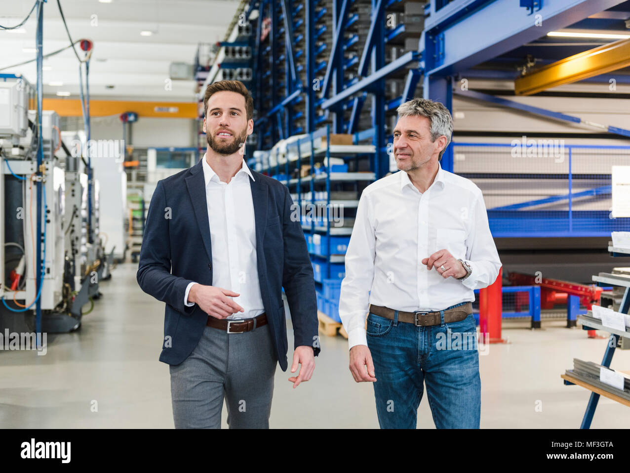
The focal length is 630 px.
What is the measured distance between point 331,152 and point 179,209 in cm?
617

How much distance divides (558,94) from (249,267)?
23.6 feet

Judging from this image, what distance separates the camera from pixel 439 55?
588 cm

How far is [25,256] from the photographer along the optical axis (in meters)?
6.58

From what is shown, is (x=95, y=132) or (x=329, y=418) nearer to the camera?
(x=329, y=418)

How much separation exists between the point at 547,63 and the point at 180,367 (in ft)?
21.8

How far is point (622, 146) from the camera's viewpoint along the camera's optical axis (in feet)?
26.6

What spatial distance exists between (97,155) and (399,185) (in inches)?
639

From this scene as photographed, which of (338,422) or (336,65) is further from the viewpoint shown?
(336,65)

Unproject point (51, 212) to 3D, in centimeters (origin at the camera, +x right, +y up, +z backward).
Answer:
(-280, 25, -673)

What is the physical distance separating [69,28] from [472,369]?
58.3 ft

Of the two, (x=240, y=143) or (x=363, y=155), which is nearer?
(x=240, y=143)

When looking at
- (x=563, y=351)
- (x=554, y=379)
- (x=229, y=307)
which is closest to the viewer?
(x=229, y=307)

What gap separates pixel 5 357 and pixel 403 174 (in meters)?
5.30

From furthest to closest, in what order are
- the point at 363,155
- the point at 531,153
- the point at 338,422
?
the point at 363,155 → the point at 531,153 → the point at 338,422

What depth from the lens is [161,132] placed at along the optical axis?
2768cm

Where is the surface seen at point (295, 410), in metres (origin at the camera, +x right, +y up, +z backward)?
(-0.14, -1.20, -4.36)

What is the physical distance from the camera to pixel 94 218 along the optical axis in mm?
11278

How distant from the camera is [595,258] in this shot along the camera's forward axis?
8949 millimetres

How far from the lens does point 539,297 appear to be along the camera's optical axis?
7488 millimetres

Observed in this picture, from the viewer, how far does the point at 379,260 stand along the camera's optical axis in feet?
7.74

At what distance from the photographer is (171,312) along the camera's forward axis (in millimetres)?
2054

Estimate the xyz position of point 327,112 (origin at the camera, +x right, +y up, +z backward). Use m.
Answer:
(0.20, 2.00, -10.24)
